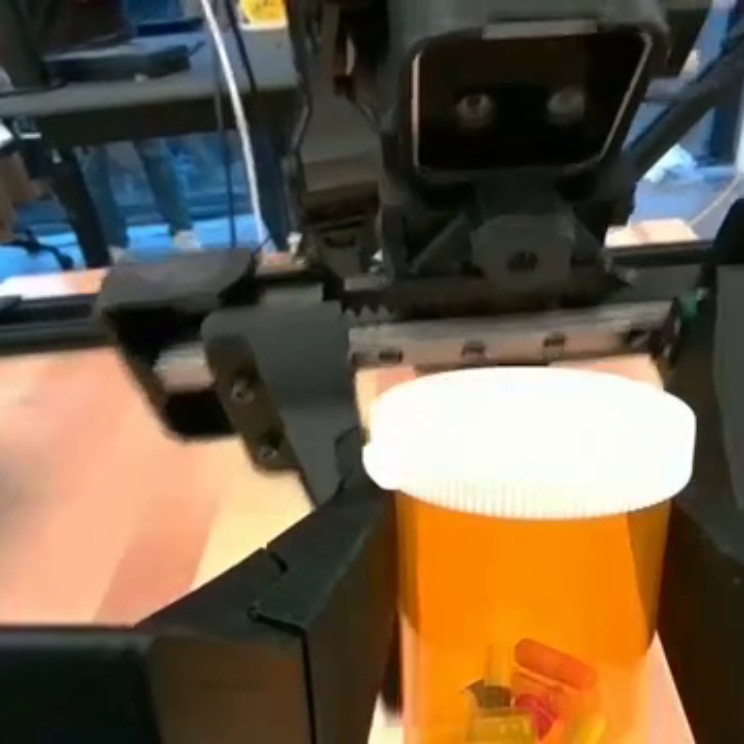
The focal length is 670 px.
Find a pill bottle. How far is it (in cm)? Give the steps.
Position in the image: (530, 457)
Edge pixels: (399, 555), (662, 555)
Size in pixels = 662 - 399 = 263 px
Real size: about 3.4 cm
Distance from the camera = focal length * real size / size in pixels = 670 * 3.4 / 263 = 8.7 cm
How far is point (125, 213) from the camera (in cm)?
289.2
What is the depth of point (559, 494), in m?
0.078
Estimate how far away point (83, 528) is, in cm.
39.9
